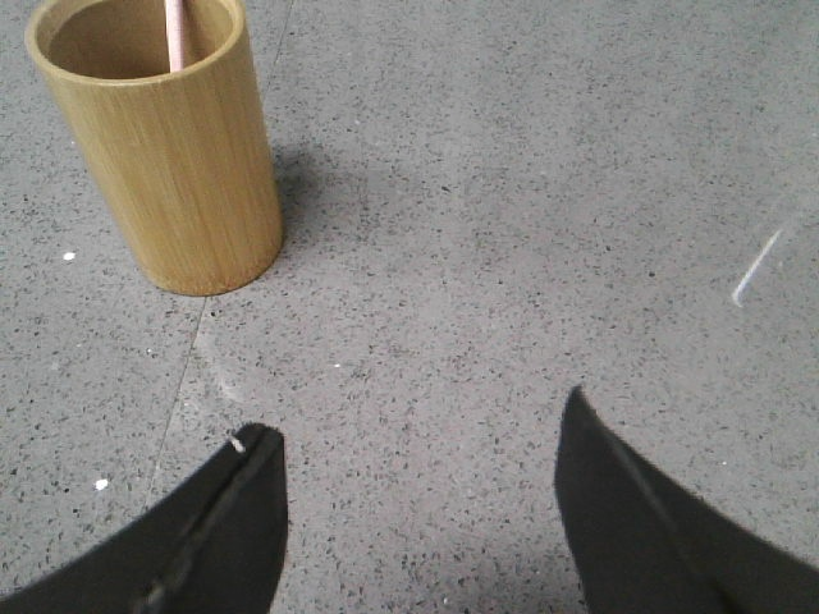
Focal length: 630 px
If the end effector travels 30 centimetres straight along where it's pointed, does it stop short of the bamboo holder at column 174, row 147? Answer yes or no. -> No.
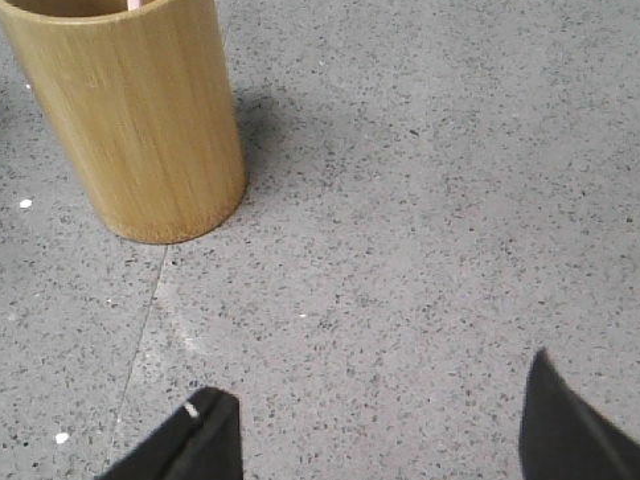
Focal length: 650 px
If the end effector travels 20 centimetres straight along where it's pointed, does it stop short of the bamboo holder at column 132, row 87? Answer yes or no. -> No.
